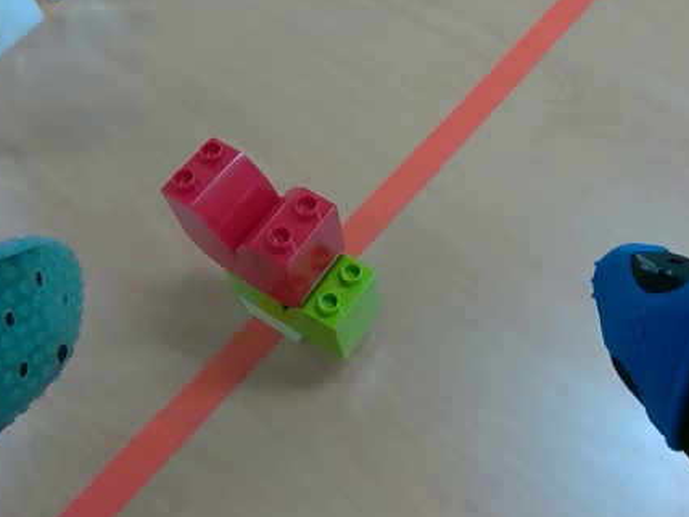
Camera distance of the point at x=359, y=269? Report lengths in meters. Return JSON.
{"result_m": 0.266}
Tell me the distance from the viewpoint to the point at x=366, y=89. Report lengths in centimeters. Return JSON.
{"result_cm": 39.3}
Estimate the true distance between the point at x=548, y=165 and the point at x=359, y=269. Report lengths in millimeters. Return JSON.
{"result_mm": 151}
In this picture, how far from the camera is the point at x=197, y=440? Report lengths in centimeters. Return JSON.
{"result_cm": 30.1}
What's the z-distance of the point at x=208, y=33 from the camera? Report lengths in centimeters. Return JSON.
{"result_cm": 43.3}
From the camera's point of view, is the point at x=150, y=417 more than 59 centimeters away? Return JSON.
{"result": false}
